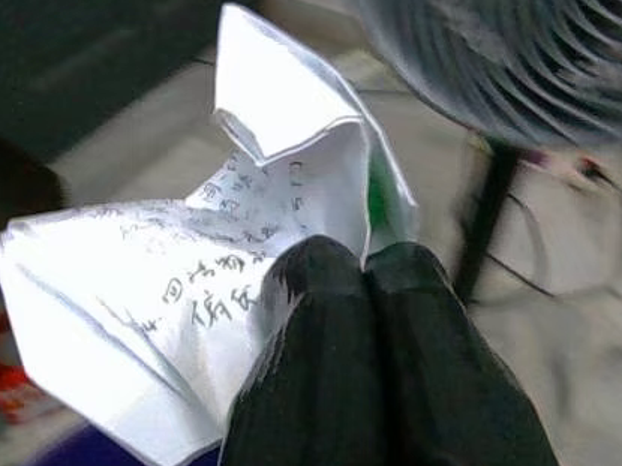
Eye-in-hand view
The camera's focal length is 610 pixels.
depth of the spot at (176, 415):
11 centimetres
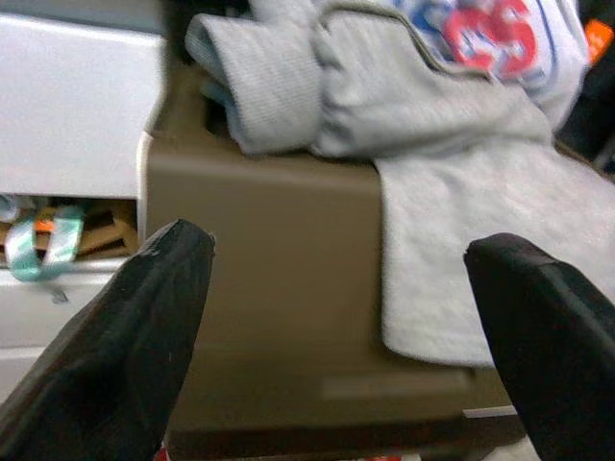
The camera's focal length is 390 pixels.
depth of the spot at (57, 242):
40 centimetres
